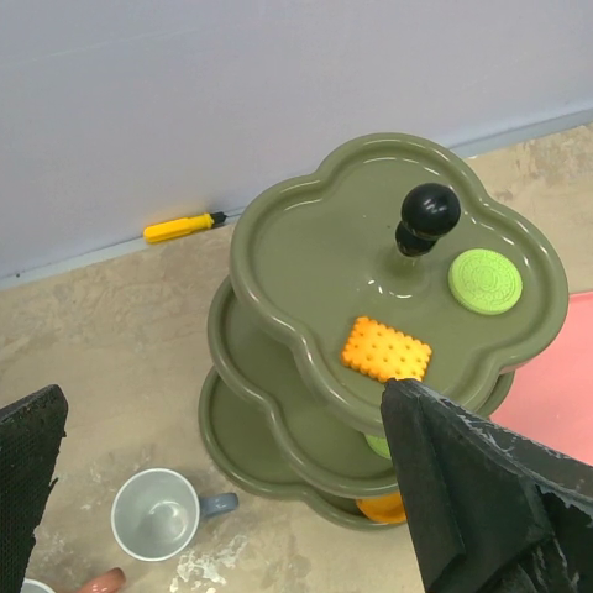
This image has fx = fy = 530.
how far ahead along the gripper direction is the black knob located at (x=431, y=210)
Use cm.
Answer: 13 cm
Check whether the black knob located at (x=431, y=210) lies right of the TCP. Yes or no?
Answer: Yes
